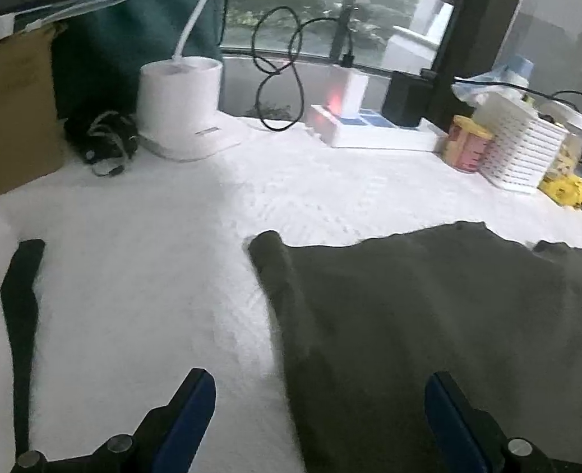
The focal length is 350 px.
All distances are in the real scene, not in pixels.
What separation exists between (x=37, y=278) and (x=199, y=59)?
253mm

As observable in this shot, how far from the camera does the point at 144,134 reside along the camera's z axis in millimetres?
295

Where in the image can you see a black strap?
[22,297]

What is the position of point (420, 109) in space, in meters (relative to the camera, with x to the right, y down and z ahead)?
(0.154, -0.162, 0.386)

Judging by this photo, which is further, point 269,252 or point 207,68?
point 207,68

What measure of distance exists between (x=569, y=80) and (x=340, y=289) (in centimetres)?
200.1

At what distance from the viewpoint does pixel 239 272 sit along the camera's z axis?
7.98 inches

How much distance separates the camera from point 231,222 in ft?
0.775

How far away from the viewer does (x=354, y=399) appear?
14.4 centimetres

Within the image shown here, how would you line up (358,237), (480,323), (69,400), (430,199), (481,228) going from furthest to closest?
1. (430,199)
2. (481,228)
3. (358,237)
4. (480,323)
5. (69,400)

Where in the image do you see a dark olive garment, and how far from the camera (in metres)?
[463,337], 0.183 metres

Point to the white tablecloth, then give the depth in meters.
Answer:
(144, 309), 0.170 meters

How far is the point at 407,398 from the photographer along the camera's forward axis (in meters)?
0.146

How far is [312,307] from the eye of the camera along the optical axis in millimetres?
182

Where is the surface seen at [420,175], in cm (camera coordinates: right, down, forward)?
(14.1, -7.1, 36.0)

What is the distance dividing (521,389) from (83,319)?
10.05 inches

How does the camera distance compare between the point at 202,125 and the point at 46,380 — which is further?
the point at 202,125

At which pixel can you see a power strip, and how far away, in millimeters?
(368, 126), 368 millimeters

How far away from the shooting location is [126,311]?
0.167 m

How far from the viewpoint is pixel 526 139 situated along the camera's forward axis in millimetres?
339

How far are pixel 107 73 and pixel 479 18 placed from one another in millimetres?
484
